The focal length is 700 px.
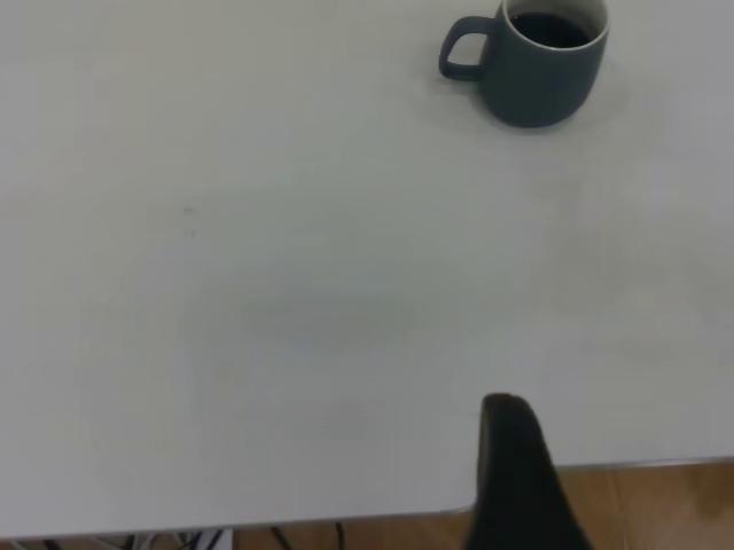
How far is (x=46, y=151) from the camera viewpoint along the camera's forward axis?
1.845 feet

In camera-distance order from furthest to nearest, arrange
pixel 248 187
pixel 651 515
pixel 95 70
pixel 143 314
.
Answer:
pixel 651 515 > pixel 95 70 > pixel 248 187 > pixel 143 314

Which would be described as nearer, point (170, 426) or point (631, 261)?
point (170, 426)

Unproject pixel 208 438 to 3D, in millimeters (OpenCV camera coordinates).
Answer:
(-110, 103, 466)

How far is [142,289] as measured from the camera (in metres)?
0.512

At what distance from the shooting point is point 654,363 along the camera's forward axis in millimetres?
493

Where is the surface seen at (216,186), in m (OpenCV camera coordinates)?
(-0.124, -0.076, 0.551)

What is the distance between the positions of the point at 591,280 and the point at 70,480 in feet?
1.255

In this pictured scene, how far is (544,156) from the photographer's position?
568 millimetres

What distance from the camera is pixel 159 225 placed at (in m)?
0.535

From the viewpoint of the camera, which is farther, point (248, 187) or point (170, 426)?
point (248, 187)

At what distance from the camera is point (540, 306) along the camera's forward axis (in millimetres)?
511

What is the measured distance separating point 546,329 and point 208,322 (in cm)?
24.1

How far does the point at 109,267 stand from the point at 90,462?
0.142 metres

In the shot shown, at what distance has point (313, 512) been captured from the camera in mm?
446

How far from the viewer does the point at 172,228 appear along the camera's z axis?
1.752ft

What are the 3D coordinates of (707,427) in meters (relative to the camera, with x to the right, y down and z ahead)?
(0.222, 0.097, 0.474)

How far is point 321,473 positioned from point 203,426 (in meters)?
0.085

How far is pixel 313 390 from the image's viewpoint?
0.481 metres

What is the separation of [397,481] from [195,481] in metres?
0.129

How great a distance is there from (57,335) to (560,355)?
0.352m

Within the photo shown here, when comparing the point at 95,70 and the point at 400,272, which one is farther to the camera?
the point at 95,70

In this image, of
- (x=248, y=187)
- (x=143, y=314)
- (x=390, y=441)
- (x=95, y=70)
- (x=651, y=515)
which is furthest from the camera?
(x=651, y=515)
